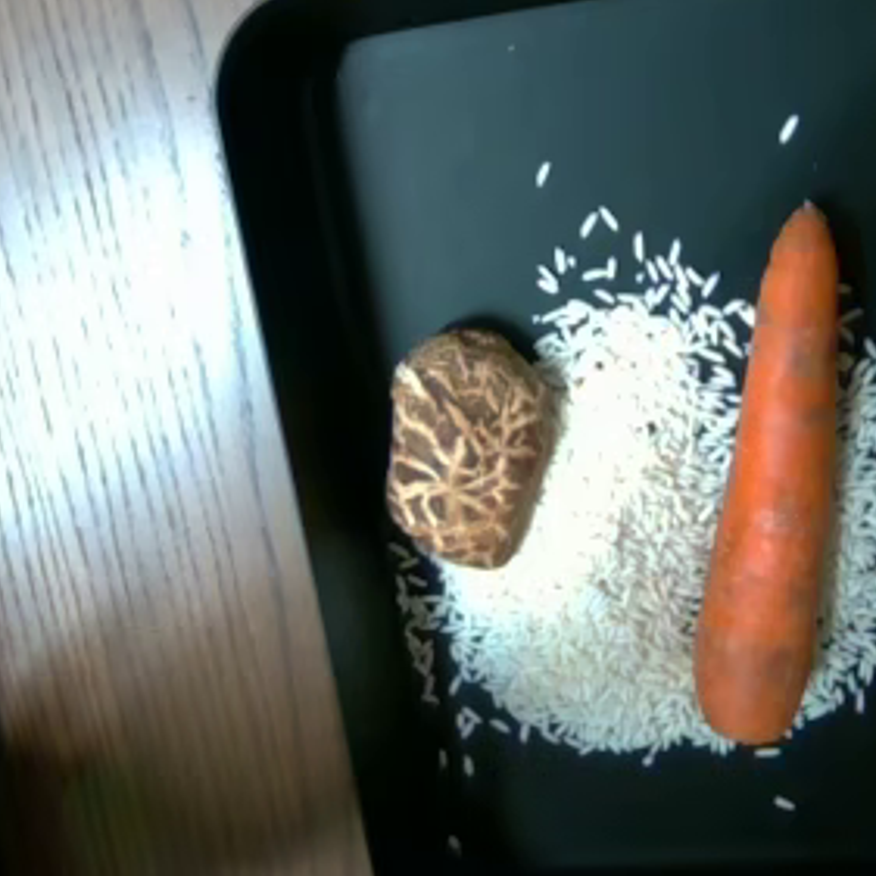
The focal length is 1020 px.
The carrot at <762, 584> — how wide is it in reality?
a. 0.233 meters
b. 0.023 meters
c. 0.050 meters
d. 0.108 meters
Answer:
b
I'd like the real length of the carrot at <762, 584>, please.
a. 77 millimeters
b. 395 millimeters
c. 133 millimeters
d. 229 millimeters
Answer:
c
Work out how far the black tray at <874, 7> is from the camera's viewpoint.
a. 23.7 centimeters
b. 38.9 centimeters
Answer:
a
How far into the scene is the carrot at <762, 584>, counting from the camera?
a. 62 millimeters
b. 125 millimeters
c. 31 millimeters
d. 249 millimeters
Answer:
d
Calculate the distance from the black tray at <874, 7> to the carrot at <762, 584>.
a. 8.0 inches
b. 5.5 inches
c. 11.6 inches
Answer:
b
